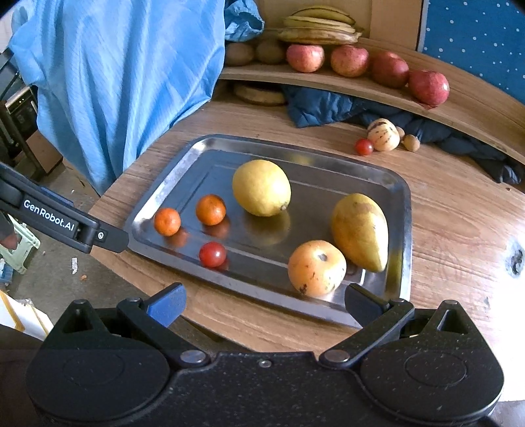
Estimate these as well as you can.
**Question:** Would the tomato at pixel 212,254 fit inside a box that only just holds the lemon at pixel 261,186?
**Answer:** yes

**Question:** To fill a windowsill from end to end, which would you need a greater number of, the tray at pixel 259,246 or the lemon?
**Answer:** the lemon

